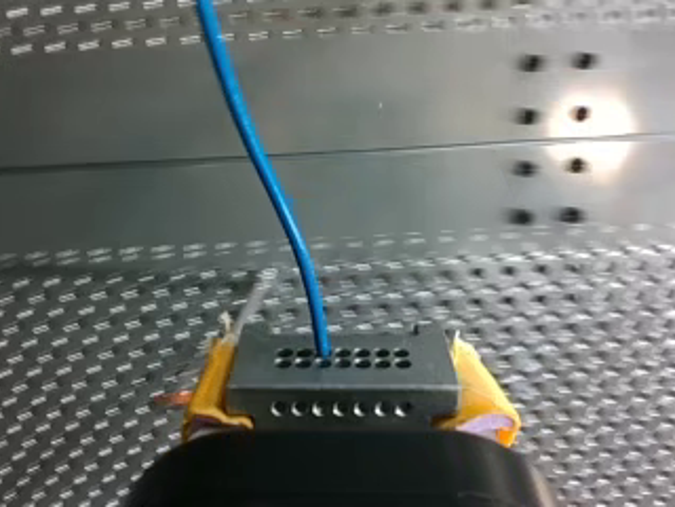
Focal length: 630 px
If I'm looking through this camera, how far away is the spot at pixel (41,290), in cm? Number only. 41
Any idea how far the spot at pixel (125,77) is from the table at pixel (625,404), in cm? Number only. 38
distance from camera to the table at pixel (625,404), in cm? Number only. 42
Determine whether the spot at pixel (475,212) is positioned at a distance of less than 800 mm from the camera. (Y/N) Y.
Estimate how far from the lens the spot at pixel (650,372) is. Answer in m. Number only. 0.42
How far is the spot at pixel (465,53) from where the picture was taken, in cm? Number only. 38
